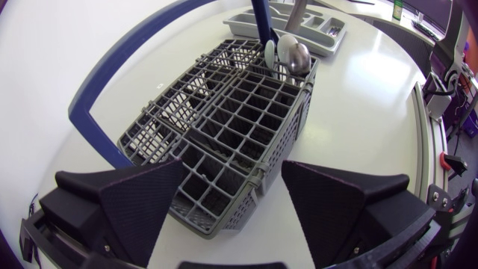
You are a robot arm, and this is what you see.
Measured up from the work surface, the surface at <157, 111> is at 11.5 cm.
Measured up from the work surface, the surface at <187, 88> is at 11.7 cm.
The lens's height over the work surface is 23.2 cm.
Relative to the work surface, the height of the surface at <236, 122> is 11.3 cm.
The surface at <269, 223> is 0.0 cm above the work surface.
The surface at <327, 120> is 0.0 cm above the work surface.
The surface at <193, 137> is 11.6 cm above the work surface.
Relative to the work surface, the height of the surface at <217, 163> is 11.7 cm.
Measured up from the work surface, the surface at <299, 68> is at 12.6 cm.
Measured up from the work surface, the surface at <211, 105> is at 12.0 cm.
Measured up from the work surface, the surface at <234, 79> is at 12.1 cm.
